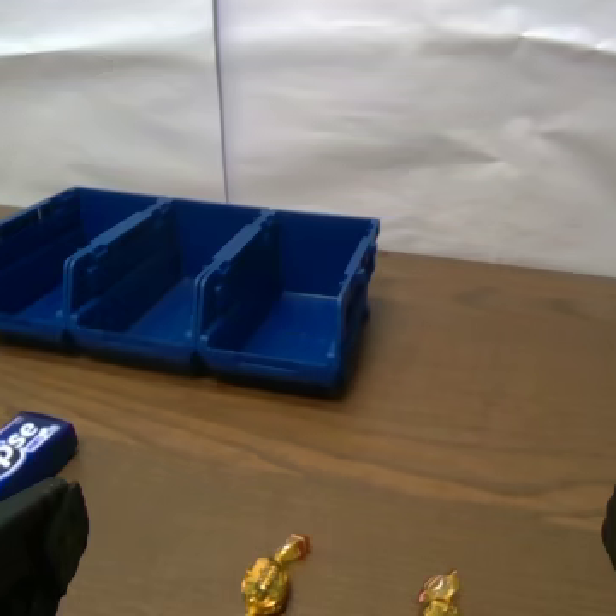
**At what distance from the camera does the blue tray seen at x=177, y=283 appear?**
~19.9 in

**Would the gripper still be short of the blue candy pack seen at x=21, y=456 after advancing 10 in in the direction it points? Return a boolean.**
false

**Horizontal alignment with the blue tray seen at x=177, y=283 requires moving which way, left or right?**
left

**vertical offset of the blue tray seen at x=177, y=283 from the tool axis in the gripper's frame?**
down 5.6 in

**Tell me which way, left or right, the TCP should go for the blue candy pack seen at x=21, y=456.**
left

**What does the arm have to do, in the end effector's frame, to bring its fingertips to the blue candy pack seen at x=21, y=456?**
left 7.1 in, down 5.3 in and forward 5.9 in

